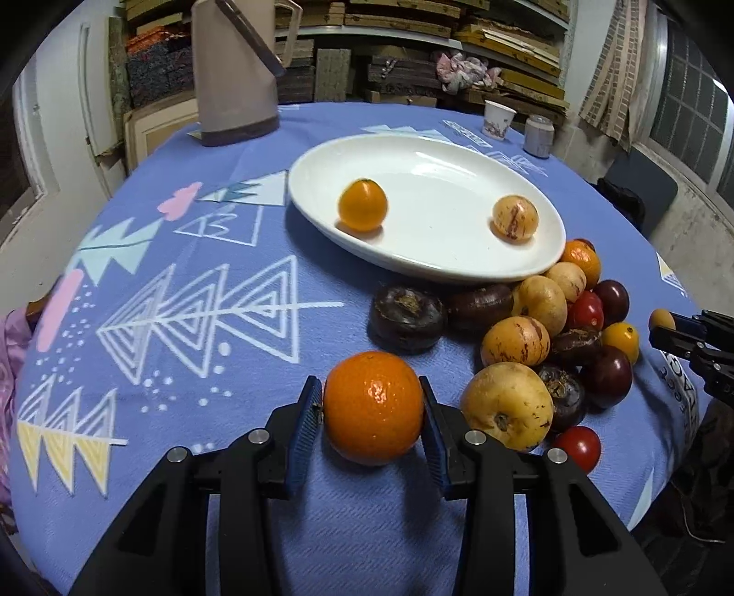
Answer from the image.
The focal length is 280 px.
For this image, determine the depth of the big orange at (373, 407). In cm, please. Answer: roughly 9.1 cm
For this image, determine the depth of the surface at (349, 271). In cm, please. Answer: roughly 19.5 cm
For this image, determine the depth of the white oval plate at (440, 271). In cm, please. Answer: roughly 15.1 cm
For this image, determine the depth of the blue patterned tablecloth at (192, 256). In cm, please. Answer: roughly 19.7 cm
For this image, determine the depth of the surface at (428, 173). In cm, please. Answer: roughly 29.5 cm
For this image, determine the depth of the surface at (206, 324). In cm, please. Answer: roughly 15.8 cm
